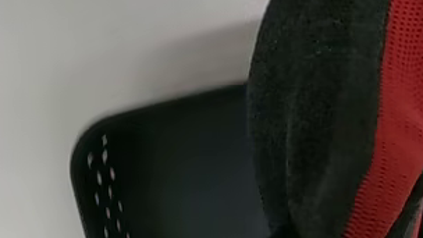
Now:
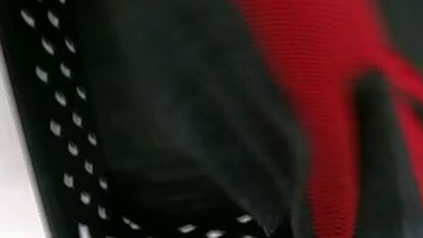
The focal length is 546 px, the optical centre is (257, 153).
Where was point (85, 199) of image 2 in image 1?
out of view
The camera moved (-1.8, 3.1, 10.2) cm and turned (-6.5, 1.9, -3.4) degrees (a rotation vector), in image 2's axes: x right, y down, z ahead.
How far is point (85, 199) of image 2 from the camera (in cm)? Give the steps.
Match in image 1: out of view, so can't triangulate
Estimated depth ≈ 20.4 cm
